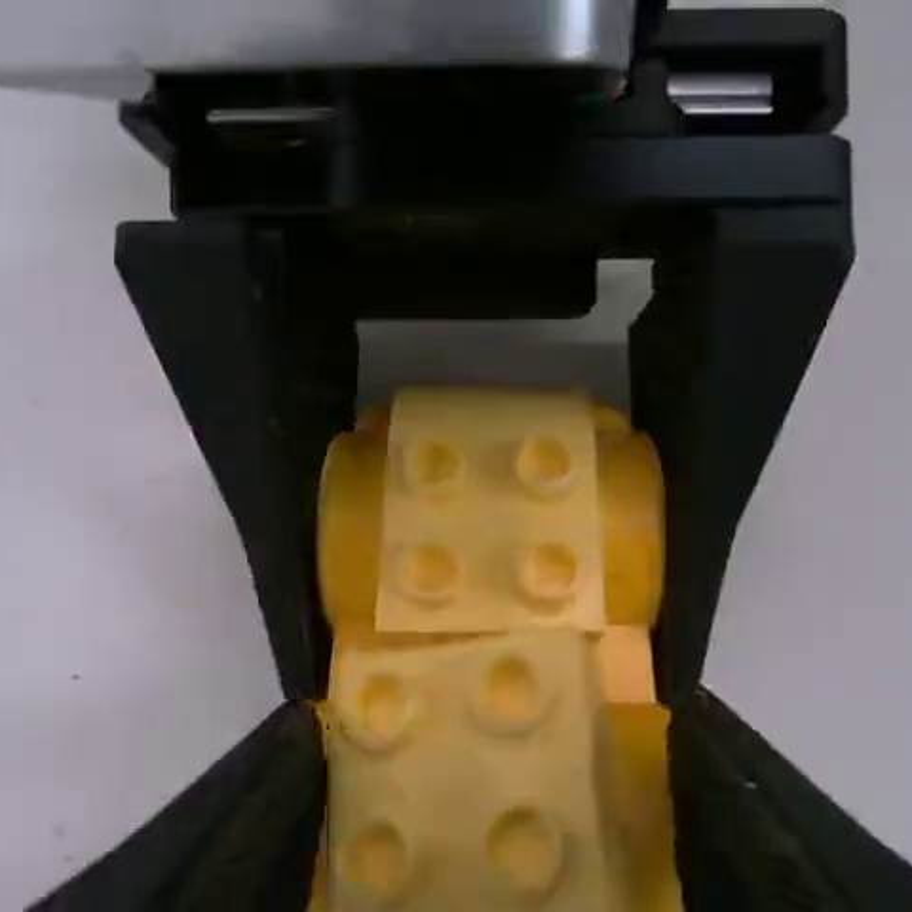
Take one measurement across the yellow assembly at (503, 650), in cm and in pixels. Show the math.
Actual size ~ 4.2 cm
Edges: (333, 650), (650, 650)
Size in pixels = 650 - 333 = 317 px
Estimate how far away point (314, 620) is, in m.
0.111
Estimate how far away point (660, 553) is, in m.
0.107
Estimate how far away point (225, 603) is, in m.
0.143
